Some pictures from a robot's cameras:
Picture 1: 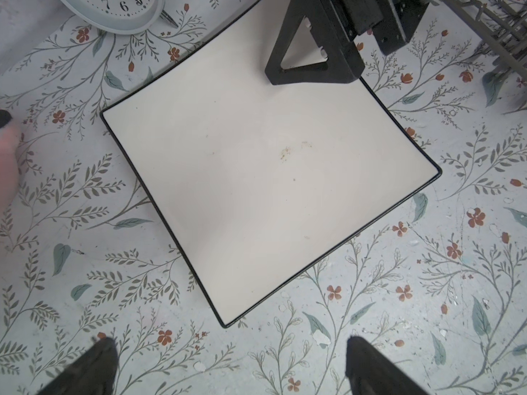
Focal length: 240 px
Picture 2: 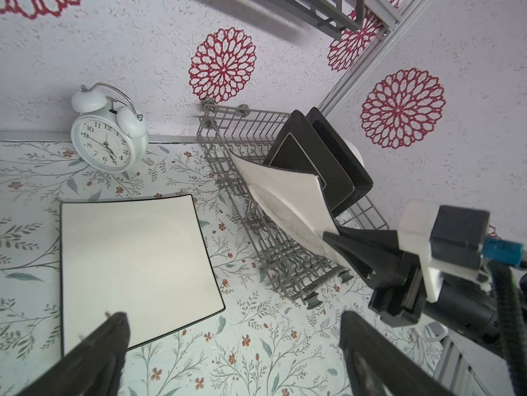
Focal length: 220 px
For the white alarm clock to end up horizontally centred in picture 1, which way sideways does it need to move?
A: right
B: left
A

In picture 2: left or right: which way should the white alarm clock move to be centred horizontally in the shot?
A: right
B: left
A

